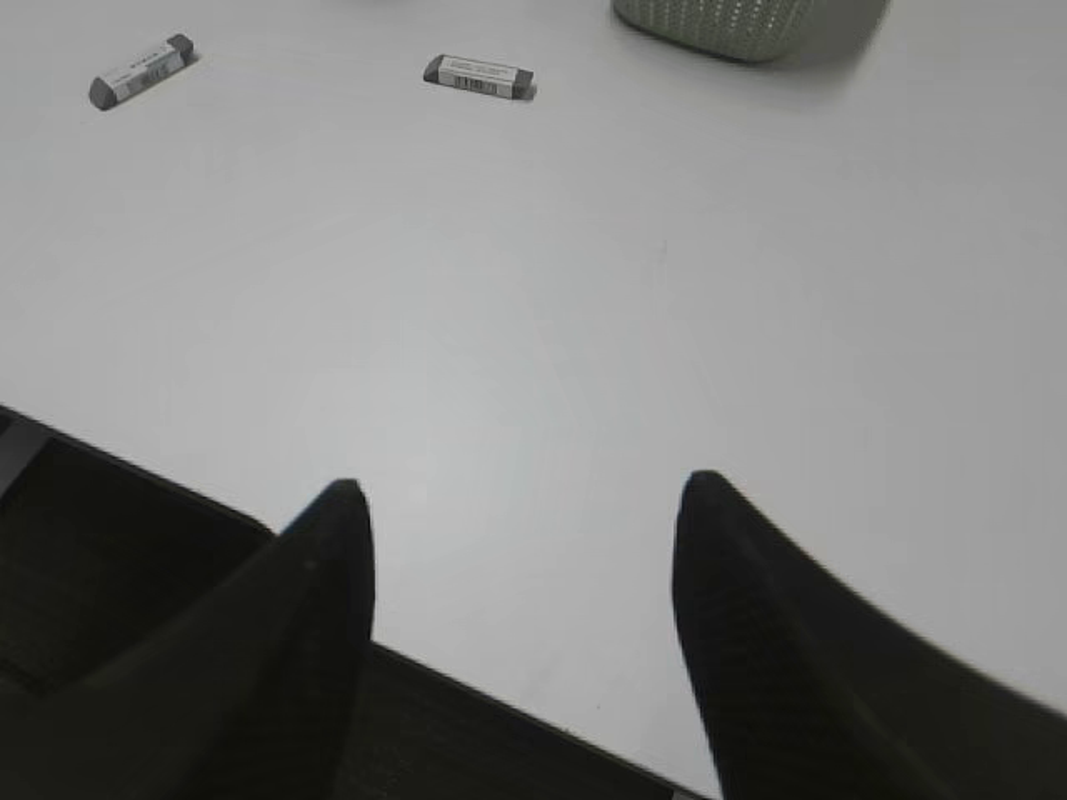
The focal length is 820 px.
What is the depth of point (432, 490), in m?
0.354
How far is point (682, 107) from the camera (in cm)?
48.1
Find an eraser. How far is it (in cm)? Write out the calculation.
Pixel: (124, 82)
Edges: (90, 100), (193, 44)
Apparent size = √((193 − 90)² + (100 − 44)²) = 117 px
Real size ≈ 6.6 cm
Distance = focal length × real size / apparent size = 820 × 6.6 / 117 = 46.3 cm
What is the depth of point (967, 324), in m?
0.405
